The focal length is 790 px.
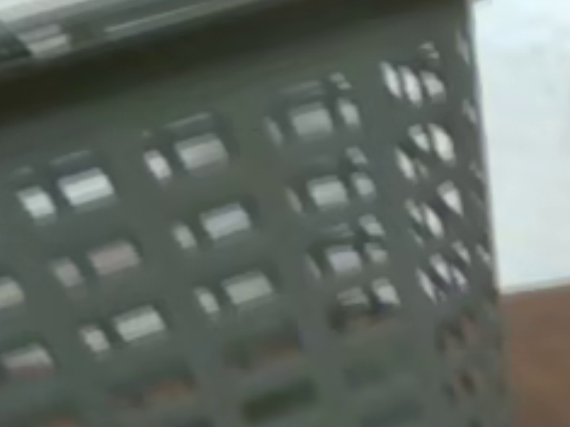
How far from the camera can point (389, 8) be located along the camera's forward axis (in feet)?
0.74

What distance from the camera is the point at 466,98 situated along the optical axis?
24.7cm

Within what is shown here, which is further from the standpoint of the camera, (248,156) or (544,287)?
(544,287)

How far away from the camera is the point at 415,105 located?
0.781 ft

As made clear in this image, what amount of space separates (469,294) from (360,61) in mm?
95

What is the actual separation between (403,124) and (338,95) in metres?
0.02

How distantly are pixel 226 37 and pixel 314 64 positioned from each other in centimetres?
2.5

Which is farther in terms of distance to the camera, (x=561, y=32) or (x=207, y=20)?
(x=561, y=32)

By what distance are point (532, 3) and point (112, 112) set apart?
41.3 centimetres

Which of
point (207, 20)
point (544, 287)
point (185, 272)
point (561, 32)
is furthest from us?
point (544, 287)

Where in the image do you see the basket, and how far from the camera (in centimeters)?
(86, 333), 23.6 centimeters

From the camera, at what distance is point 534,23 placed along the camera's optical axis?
548mm

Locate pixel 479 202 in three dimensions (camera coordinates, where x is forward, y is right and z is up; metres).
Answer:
(0.264, 0.067, 0.004)

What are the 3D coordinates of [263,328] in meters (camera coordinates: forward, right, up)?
(0.248, -0.006, -0.036)

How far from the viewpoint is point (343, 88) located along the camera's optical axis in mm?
228

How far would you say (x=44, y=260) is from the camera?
0.738ft

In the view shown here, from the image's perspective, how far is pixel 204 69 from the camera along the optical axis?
8.56 inches

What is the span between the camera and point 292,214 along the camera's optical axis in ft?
0.78
